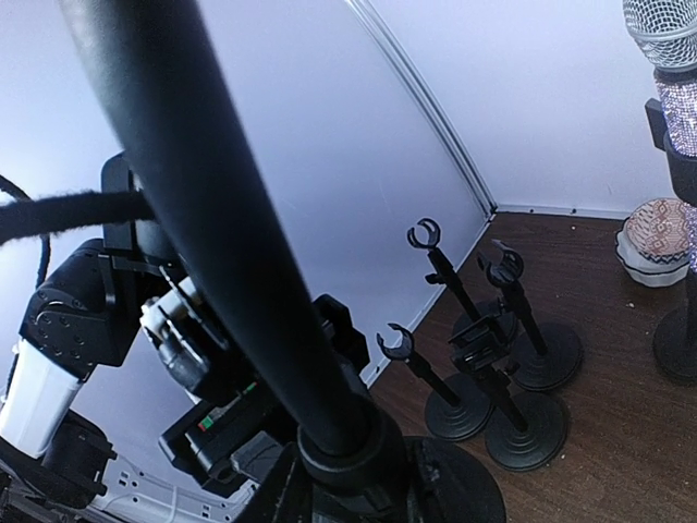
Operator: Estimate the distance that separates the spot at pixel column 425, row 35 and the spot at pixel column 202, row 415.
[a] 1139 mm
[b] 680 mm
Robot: b
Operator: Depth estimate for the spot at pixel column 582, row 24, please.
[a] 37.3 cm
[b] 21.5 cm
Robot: a
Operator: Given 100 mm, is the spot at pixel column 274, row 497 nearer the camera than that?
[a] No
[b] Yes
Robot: b
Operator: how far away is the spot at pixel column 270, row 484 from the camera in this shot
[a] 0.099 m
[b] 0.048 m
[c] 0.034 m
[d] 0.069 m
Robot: d
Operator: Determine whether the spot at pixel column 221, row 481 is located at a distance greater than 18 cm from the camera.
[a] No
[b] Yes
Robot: a
